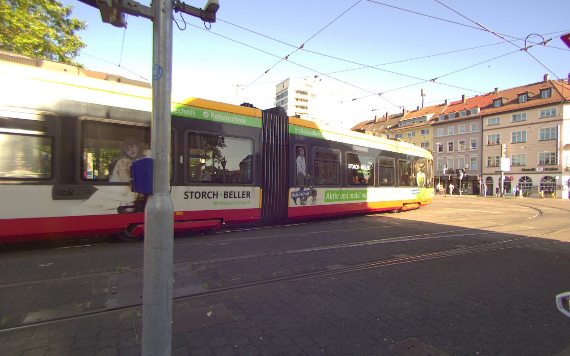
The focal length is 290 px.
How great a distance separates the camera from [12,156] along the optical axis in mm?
6793

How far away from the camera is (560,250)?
6167 mm

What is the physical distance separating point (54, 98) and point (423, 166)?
15.8 meters

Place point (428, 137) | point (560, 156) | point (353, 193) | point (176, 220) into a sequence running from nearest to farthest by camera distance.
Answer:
1. point (176, 220)
2. point (353, 193)
3. point (560, 156)
4. point (428, 137)

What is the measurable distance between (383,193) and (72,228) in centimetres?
1099

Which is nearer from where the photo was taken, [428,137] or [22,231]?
[22,231]

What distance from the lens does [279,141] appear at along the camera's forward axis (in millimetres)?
8543

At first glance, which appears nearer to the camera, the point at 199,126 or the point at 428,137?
the point at 199,126

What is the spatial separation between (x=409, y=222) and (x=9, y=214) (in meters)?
10.2

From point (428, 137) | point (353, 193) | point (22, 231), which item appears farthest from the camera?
point (428, 137)

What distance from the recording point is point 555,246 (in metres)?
6.52

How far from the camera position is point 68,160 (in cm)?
549

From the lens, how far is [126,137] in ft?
27.0

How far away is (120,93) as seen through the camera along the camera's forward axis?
19.9 feet

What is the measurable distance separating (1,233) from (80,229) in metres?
1.09

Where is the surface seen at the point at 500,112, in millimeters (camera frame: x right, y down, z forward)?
(38044, -11629, 52129)

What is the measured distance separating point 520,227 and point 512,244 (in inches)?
132

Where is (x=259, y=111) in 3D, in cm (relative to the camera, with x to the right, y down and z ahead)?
(-76, -181, 805)

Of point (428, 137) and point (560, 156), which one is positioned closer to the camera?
point (560, 156)

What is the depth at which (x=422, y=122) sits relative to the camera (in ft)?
212

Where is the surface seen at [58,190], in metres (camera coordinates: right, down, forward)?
(-4.21, 0.19, 5.39)

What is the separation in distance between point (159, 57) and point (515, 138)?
63584 mm

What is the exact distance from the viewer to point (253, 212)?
790cm
